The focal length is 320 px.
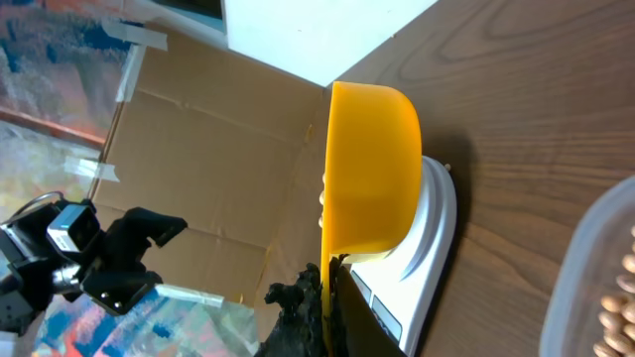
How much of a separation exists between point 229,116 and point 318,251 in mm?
624

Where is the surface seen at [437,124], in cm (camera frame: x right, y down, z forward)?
(14.7, -6.3, 38.7)

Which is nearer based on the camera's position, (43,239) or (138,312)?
(43,239)

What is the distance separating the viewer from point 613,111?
20.1 cm

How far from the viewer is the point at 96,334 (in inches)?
41.26

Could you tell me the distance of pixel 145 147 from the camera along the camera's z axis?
40.57 inches

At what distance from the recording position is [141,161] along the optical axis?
103.2cm

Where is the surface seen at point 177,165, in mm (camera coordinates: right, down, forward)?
(-450, -38, 1053)

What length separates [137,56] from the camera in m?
1.005

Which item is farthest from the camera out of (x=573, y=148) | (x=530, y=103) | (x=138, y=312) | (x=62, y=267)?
(x=138, y=312)

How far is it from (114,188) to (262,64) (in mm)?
626

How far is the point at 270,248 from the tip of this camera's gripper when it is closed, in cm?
107.5

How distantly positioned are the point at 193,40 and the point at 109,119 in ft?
1.202

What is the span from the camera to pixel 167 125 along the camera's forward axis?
3.404 feet

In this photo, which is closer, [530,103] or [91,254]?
[530,103]

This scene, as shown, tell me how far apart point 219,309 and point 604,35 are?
3.902 feet

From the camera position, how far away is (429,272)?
28.5cm

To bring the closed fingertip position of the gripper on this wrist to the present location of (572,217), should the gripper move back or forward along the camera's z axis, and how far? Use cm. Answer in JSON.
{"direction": "forward", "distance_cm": 10.8}

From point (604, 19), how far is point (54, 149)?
1.266 metres

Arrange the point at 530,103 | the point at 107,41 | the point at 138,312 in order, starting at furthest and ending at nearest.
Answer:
the point at 138,312, the point at 107,41, the point at 530,103

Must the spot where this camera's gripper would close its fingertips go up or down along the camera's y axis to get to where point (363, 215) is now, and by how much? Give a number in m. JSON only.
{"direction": "up", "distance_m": 0.024}

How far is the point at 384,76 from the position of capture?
0.609 metres

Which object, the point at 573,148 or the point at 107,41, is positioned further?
the point at 107,41

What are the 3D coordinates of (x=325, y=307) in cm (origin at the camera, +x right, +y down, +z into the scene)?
(0.3, 3.0, 7.4)

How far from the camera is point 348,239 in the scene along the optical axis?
0.091 metres

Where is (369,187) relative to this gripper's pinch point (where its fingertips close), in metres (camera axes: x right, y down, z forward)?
(0.016, -0.032, -0.003)

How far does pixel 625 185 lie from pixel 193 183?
108.1cm
